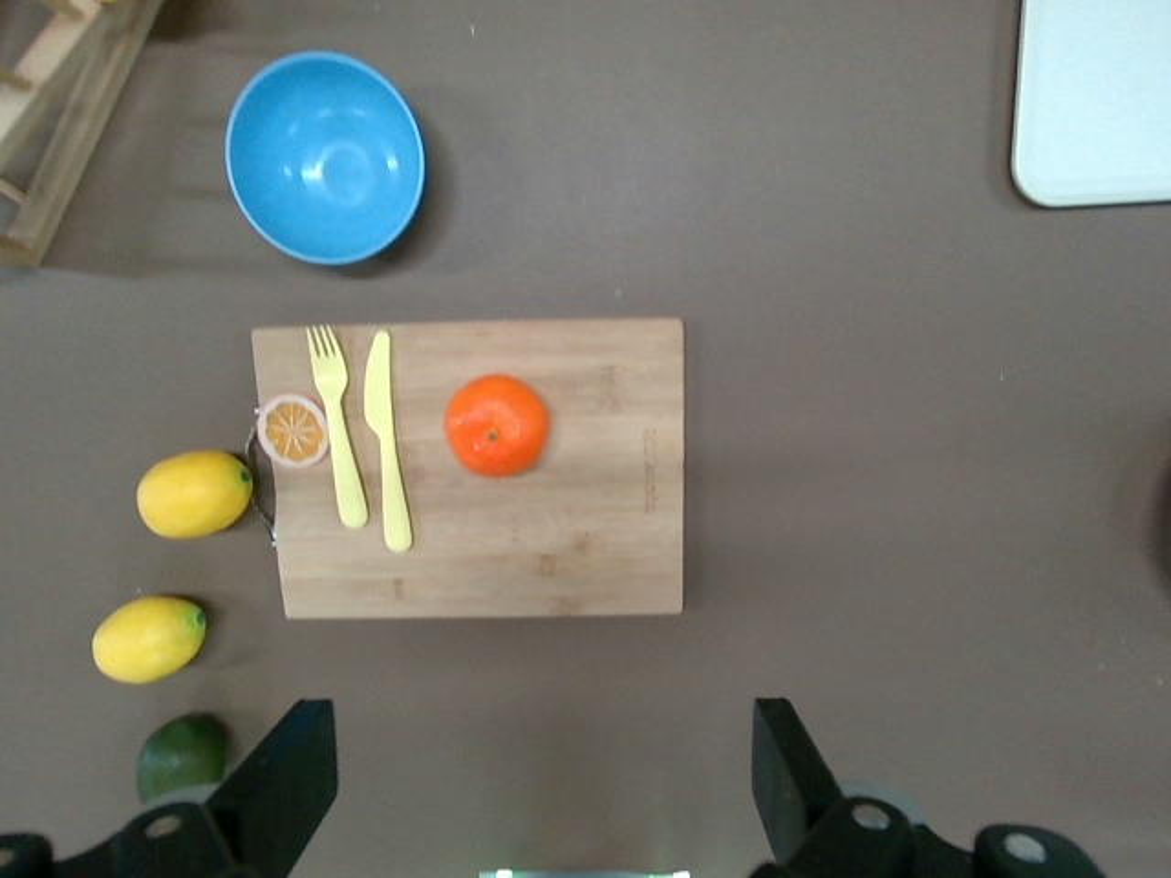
* **width across the orange at (494, 419):** 7.3 cm.
* **width across the cutting board at (579, 535):** 32.2 cm.
